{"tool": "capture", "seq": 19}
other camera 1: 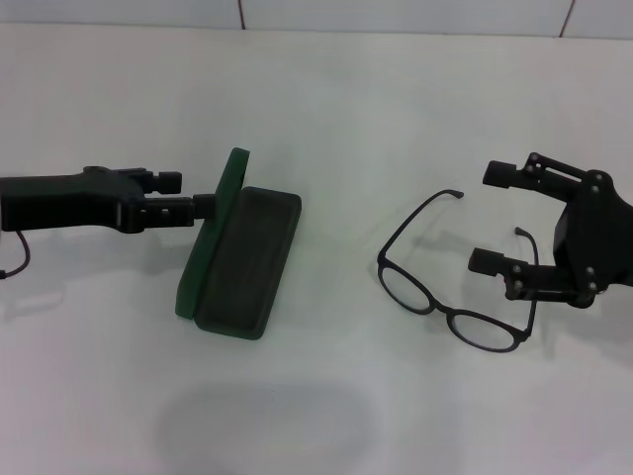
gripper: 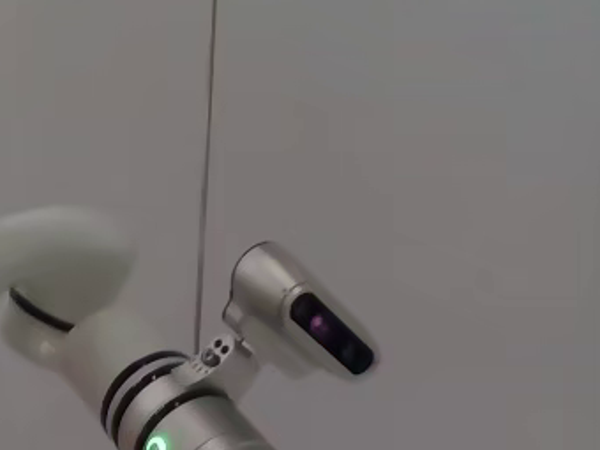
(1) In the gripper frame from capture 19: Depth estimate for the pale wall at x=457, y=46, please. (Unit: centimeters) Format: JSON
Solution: {"answer_cm": 86.3}
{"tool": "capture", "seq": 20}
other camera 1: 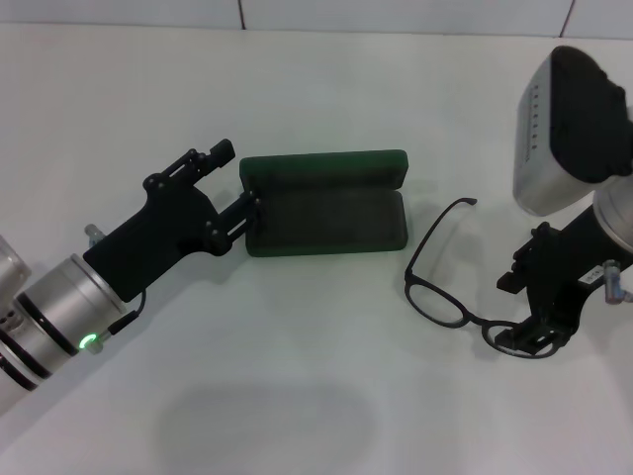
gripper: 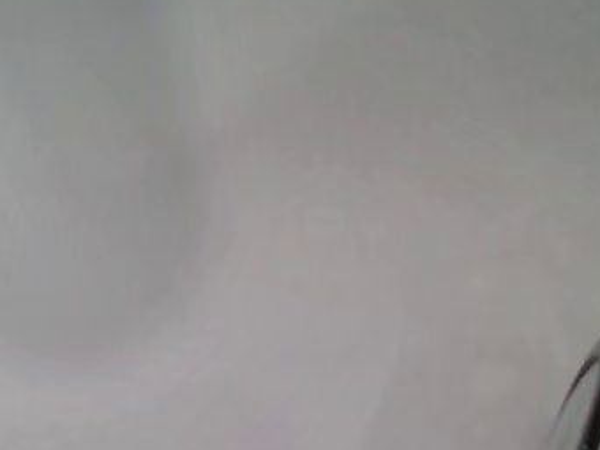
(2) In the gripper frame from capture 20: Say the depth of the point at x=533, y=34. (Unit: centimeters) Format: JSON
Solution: {"answer_cm": 29.7}
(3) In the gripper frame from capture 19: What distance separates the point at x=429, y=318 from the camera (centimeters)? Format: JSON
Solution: {"answer_cm": 85.4}
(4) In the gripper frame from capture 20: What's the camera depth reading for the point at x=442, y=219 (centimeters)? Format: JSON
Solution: {"answer_cm": 28.1}
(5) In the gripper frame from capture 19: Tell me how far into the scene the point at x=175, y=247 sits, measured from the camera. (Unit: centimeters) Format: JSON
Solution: {"answer_cm": 81.7}
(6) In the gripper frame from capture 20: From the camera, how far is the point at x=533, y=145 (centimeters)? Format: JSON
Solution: {"answer_cm": 28.7}
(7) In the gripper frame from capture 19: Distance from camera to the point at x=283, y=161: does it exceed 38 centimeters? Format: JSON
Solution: {"answer": true}
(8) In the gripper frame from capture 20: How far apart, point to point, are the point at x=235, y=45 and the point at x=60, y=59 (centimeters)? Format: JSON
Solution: {"answer_cm": 4.9}
